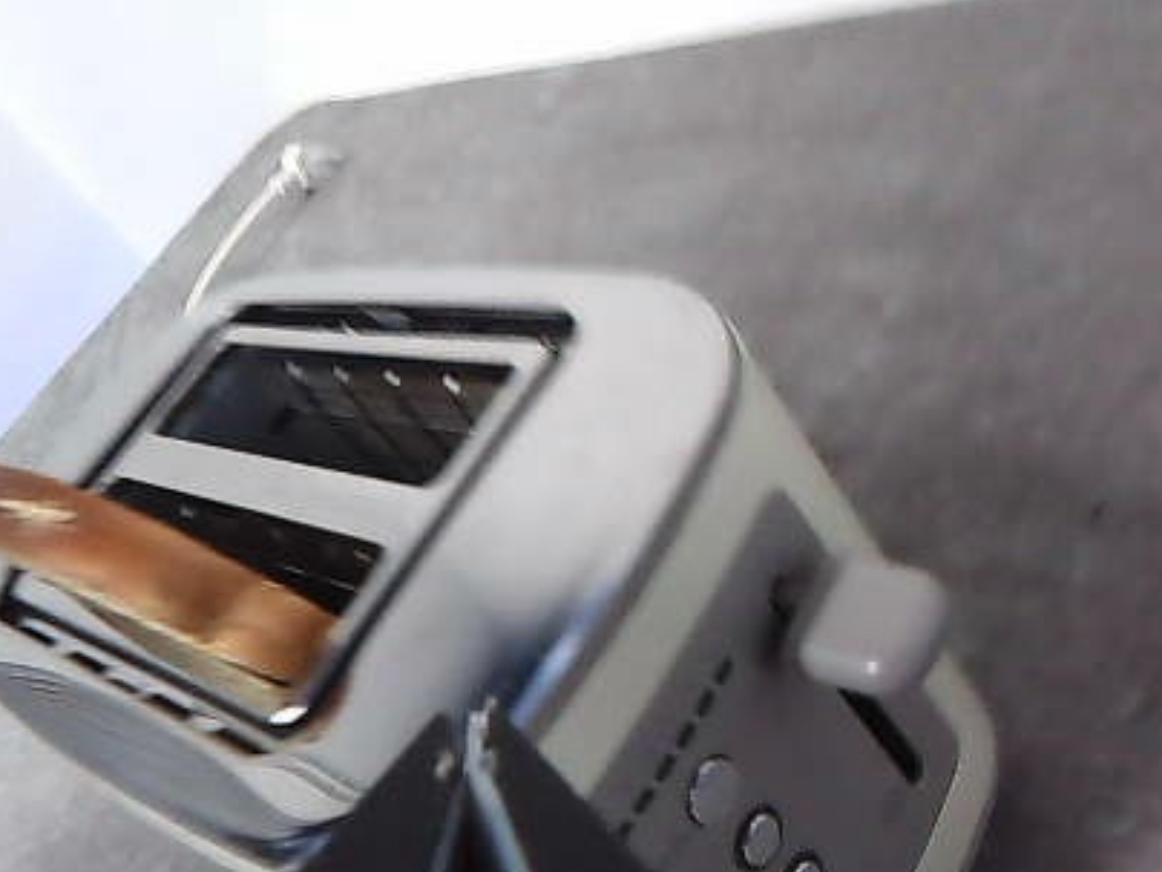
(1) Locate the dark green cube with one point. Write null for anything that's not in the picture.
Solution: null
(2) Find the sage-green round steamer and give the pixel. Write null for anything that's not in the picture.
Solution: null
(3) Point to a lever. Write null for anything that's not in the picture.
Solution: <870, 625>
